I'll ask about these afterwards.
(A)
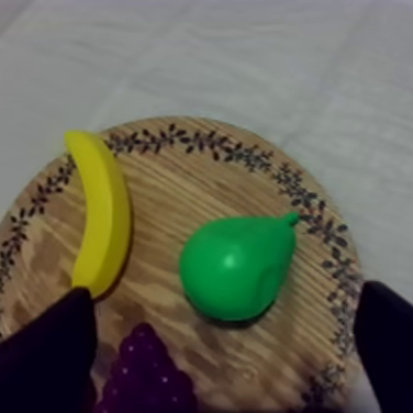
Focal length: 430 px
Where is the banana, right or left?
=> left
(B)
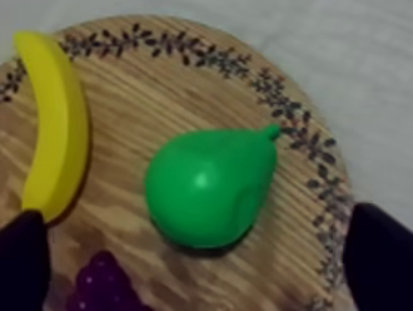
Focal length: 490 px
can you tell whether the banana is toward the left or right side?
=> left
